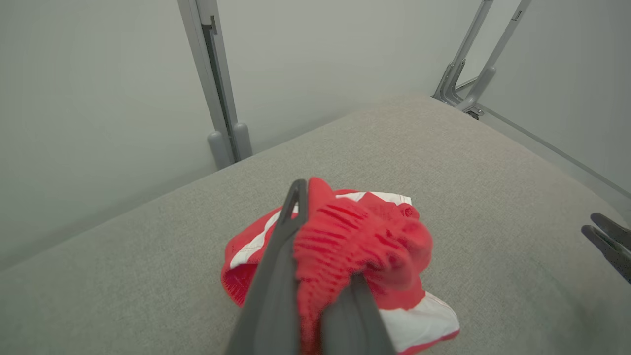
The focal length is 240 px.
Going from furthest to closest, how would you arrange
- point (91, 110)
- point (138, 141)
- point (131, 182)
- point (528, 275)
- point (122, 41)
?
point (131, 182) → point (138, 141) → point (91, 110) → point (122, 41) → point (528, 275)

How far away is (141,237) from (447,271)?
1.248ft

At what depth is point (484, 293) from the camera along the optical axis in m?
0.270

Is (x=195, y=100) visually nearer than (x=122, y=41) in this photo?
No

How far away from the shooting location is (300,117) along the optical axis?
756 mm

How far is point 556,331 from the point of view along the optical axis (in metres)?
0.251

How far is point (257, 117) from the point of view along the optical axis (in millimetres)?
663

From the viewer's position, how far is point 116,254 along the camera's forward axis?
0.930 feet

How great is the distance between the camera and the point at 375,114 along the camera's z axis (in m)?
0.518

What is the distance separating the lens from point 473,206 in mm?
349

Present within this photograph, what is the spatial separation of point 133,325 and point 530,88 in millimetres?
1177

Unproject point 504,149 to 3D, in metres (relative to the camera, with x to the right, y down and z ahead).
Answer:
(0.371, -0.044, 0.454)

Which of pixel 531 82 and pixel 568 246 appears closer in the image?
pixel 568 246

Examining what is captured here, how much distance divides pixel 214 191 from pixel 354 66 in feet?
1.945

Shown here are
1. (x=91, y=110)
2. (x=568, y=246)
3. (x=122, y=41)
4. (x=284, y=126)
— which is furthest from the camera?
(x=284, y=126)

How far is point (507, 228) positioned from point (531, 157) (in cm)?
21.4

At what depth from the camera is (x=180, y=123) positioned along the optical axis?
1.777ft

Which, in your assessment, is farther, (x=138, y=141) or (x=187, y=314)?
(x=138, y=141)

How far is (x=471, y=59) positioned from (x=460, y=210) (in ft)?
3.238

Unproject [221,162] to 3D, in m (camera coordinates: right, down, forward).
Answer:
(-0.260, -0.026, 0.678)

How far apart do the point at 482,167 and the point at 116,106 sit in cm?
67.8

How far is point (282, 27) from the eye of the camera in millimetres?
535

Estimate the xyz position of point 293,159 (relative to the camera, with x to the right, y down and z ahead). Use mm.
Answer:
(-34, -20, 405)
